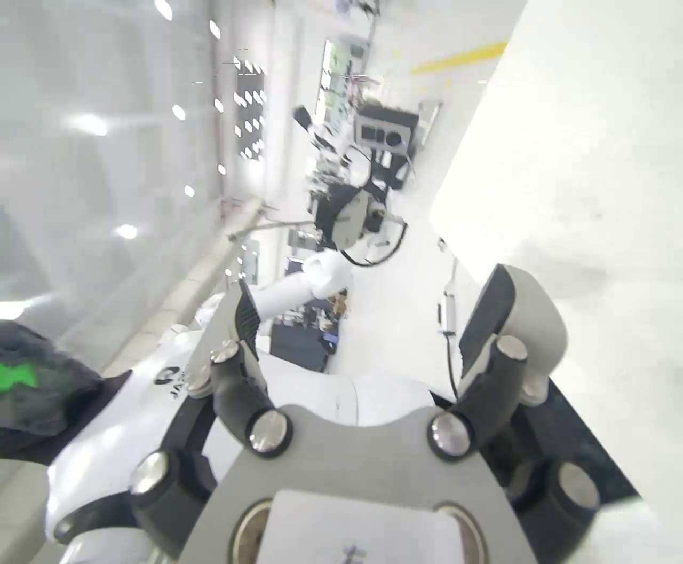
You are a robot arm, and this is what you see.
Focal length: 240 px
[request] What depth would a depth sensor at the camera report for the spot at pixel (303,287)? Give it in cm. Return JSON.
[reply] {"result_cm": 65}
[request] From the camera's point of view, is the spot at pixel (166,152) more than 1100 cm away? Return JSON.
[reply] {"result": false}
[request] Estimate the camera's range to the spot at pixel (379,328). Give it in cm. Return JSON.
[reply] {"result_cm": 307}
